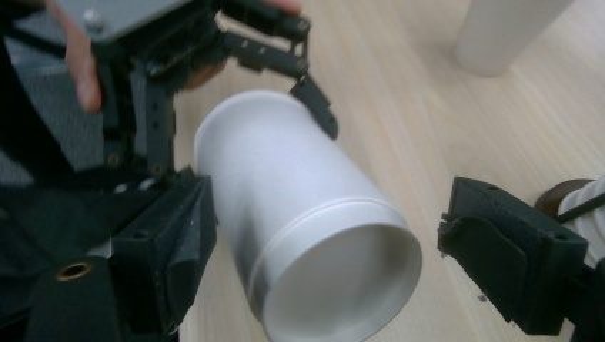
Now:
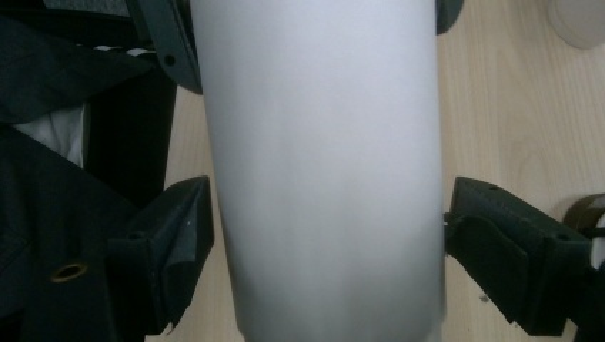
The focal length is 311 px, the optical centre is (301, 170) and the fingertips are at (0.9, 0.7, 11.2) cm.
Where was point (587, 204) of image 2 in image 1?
[545, 199]
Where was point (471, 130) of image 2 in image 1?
[420, 165]
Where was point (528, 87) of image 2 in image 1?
[459, 119]
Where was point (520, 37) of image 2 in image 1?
[439, 84]
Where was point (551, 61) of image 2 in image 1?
[472, 94]
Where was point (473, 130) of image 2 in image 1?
[421, 165]
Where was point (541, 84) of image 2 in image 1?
[470, 114]
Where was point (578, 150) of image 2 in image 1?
[522, 155]
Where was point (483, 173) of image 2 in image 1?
[437, 191]
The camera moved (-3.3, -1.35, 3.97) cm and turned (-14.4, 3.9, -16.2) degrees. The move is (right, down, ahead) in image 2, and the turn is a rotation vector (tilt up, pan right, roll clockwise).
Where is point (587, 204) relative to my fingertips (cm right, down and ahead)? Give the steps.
Match in image 1: (545, 199)
Lens distortion: small
Without the rotation = (545, 199) rotated by (14.4, -3.9, 16.2) degrees = (503, 182)
Parallax in x = 503 - 587 = -84 px
Pixels from centre = 503 - 301 = 202 px
Depth = (focal length * move right - pixels from centre * move ahead) / parallax = (311 * (-3.3) - 202 * 3.97) / (-84) = (-1026.3 - 801.94) / (-84) = -1828.24 / (-84) = 21.8 cm
Right of the camera ~ 20.2 cm
Down from the camera ~ 2.4 cm
From the fingertips = (right, down, depth) - fingertips = (20.2, 2.4, 21.8) - (0.9, 0.7, 11.2) = (19.3, 1.7, 10.6) cm
Would closing now pinch that exact spot? no
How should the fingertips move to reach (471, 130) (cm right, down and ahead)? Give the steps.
Match in image 1: (420, 165)
Lens distortion: small
Without the rotation = (420, 165) rotated by (14.4, -3.9, 16.2) degrees = (407, 118)
Parallax in x = 407 - 471 = -64 px
Pixels from centre = 407 - 301 = 106 px
Depth = (focal length * move right - pixels from centre * move ahead) / parallax = (311 * (-3.3) - 106 * 3.97) / (-64) = (-1026.3 - 420.82) / (-64) = -1447.12 / (-64) = 22.6 cm
Right of the camera = (x - centre x) * depth / focal length = (471 - 301) * 22.6 / 311 = 12.4 cm
Down from the camera = (y - centre y) * depth / focal length = (130 - 170) * 22.6 / 311 = -2.9 cm
From the fingertips = (right, down, depth) - fingertips = (12.4, -2.9, 22.6) - (0.9, 0.7, 11.2) = (11.5, -3.6, 11.4) cm
Would closing now pinch that exact spot? no
